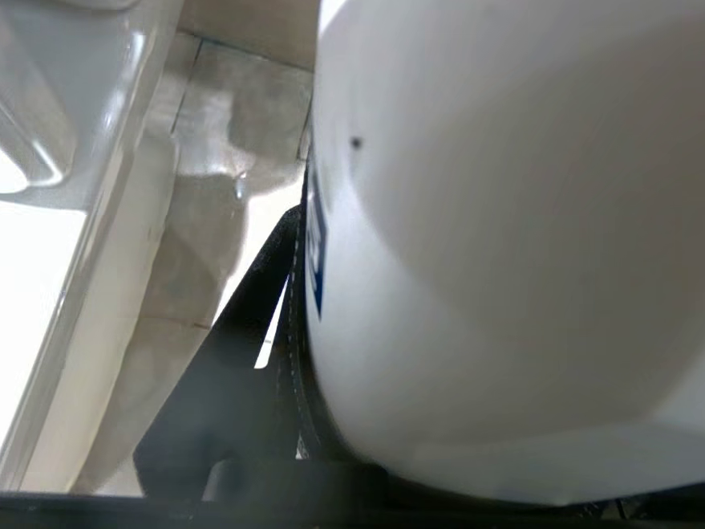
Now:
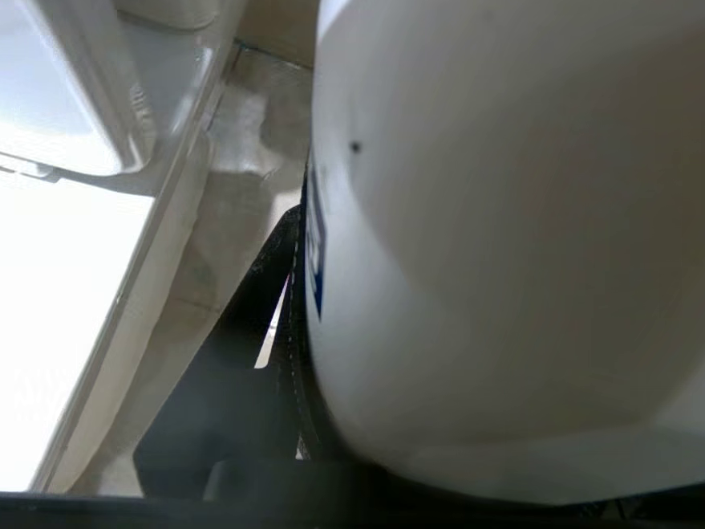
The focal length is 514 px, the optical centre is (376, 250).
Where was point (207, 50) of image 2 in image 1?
[138, 36]
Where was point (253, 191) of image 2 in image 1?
[225, 195]
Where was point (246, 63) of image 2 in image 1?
[208, 57]
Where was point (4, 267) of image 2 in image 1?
out of view
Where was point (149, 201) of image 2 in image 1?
[84, 213]
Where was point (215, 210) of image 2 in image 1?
[185, 218]
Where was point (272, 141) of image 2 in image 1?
[241, 140]
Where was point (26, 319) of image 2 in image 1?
out of view
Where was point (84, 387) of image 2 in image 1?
[11, 444]
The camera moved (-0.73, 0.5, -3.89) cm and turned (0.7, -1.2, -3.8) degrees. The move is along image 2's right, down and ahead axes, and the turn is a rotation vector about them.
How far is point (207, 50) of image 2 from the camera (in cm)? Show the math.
In image 1: (138, 36)
Lens distortion: small
With the camera's turn undone = (138, 36) rotated by (-0.7, 1.2, 3.8) degrees = (166, 31)
Parallax in x = 166 − 207 = -41 px
Pixels from centre = 166 − 376 = -210 px
Depth = (focal length × move right − pixels from centre × move ahead) / parallax = (514 × (-0.73) − (-210) × (-3.89)) / (-41) = (-375.22 − 816.9) / (-41) = -1192.12 / (-41) = 29.1 cm
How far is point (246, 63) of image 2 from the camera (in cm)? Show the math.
In image 1: (208, 57)
Lens distortion: small
With the camera's turn undone = (208, 57) rotated by (-0.7, 1.2, 3.8) degrees = (233, 55)
Parallax in x = 233 − 246 = -13 px
Pixels from centre = 233 − 376 = -143 px
Depth = (focal length × move right − pixels from centre × move ahead) / parallax = (514 × (-0.73) − (-143) × (-3.89)) / (-13) = (-375.22 − 556.27) / (-13) = -931.49 / (-13) = 71.7 cm
